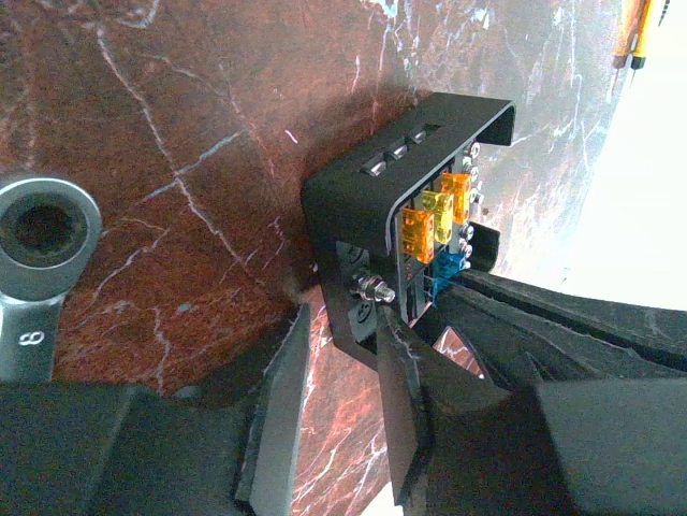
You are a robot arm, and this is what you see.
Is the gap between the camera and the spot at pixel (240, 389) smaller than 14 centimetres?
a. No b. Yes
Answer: b
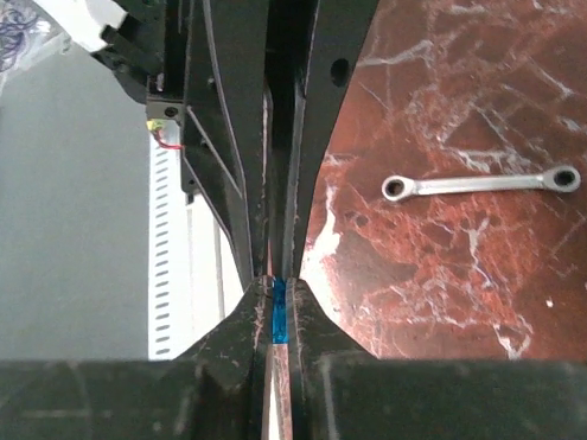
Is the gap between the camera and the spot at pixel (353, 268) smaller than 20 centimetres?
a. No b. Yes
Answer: a
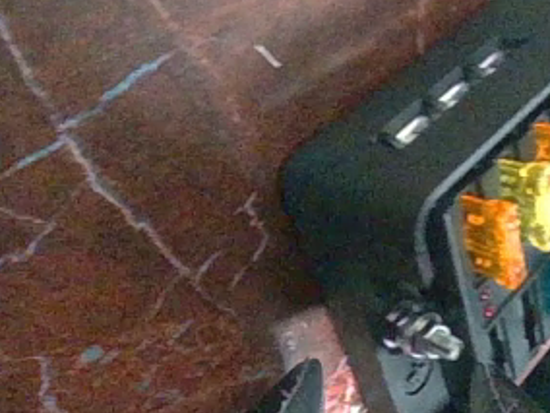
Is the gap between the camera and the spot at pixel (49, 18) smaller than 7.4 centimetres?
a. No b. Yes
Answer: a
